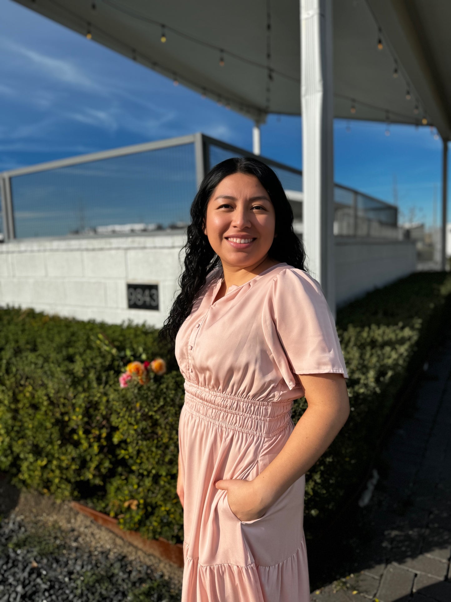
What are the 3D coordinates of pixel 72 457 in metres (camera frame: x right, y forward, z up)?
(-0.97, 2.61, -0.99)

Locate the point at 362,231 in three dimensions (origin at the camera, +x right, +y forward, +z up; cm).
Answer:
(259, 780, 131)

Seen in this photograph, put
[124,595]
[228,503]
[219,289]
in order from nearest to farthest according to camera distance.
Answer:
[228,503], [219,289], [124,595]

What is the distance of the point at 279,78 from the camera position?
837 cm

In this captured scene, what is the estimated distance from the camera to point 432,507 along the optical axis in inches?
114

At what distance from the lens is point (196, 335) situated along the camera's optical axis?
127 centimetres

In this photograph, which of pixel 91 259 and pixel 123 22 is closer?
pixel 91 259

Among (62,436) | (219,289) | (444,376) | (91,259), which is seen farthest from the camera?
(444,376)

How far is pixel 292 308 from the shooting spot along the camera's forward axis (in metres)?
1.08

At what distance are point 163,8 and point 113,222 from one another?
3.47 m

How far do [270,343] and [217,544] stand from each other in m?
0.66

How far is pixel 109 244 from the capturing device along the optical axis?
4574 millimetres

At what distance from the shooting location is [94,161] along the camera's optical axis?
4883 millimetres

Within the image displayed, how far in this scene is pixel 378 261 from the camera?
27.5ft

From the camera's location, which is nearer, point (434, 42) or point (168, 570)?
point (168, 570)

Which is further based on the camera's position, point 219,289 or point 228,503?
point 219,289

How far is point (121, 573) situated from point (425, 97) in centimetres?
964

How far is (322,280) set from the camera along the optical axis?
3.73 metres

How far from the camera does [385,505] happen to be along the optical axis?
292 cm

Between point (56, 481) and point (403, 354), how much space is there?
301cm

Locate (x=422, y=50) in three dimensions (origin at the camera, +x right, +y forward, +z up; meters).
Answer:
(3.30, 6.91, 4.19)

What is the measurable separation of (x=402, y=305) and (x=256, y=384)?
5437 mm

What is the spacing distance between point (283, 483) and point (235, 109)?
10161mm
